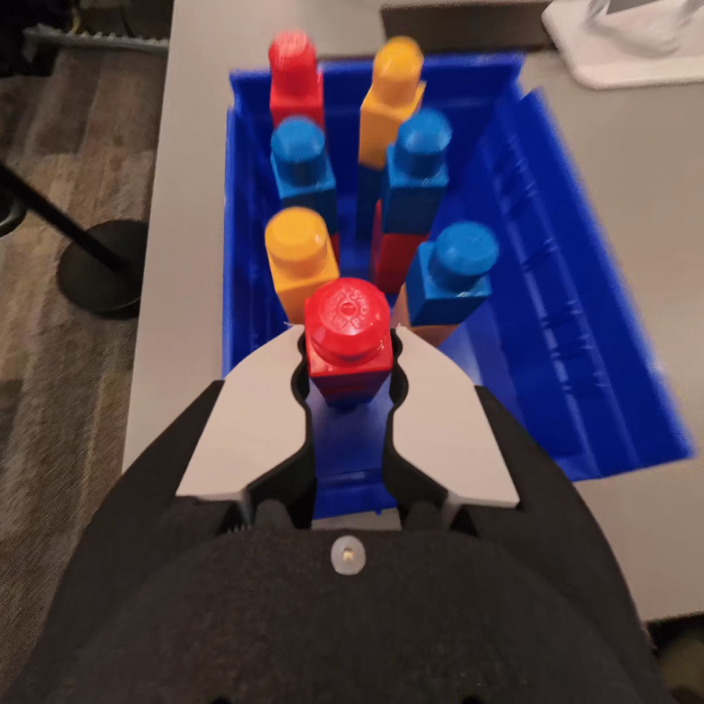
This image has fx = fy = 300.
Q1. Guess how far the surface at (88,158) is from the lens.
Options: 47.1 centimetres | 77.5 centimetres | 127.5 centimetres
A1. 127.5 centimetres

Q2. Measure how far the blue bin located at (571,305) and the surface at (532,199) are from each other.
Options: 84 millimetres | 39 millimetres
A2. 84 millimetres

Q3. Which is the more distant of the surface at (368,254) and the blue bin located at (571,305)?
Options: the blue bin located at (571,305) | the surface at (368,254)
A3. the surface at (368,254)

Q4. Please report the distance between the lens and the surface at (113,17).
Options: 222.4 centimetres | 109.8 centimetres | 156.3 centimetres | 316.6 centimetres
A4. 156.3 centimetres

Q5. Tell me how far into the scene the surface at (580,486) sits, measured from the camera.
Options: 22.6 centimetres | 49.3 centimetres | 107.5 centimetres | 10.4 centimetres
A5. 22.6 centimetres

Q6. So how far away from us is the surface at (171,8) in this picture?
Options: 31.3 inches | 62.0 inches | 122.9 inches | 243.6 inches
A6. 62.0 inches

